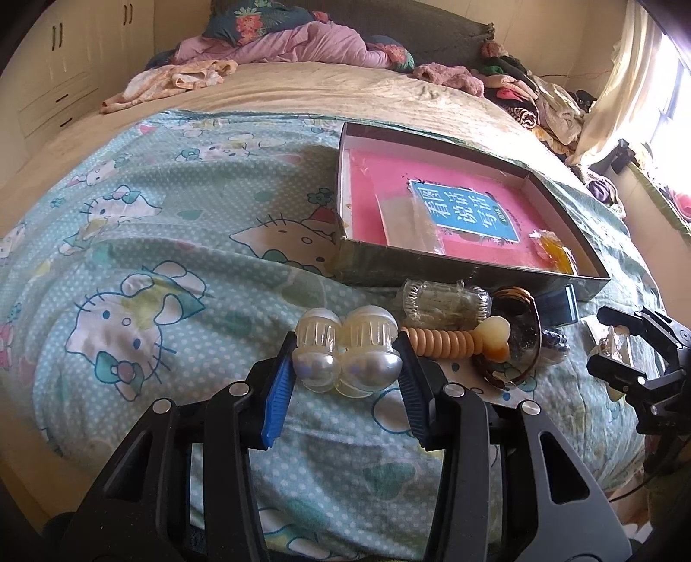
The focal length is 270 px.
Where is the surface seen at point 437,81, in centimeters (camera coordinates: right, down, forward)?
(47.5, -100.1, 104.0)

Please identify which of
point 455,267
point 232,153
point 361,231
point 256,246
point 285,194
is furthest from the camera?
point 232,153

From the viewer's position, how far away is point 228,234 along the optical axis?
186 mm

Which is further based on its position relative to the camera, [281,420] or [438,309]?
[438,309]

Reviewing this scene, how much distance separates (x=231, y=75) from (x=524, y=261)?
42.86 inches

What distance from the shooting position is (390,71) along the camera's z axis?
42.58 inches

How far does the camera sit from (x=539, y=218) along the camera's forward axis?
294 millimetres

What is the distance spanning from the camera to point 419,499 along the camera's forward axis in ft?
0.339

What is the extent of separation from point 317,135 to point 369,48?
1296 millimetres

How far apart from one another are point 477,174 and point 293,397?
1.203ft

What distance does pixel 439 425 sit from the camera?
0.065m

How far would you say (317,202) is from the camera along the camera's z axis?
0.234 metres

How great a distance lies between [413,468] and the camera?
0.112 m

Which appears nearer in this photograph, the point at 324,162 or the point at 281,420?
the point at 281,420

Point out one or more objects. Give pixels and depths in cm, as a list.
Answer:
- twin pearl clip (346, 355): 9.6 cm
- bed (130, 225): 17.7 cm

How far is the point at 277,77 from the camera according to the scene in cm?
67.6

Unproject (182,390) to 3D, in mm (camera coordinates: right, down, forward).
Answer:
(-88, 62, 115)

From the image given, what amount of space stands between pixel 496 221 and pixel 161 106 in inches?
29.62
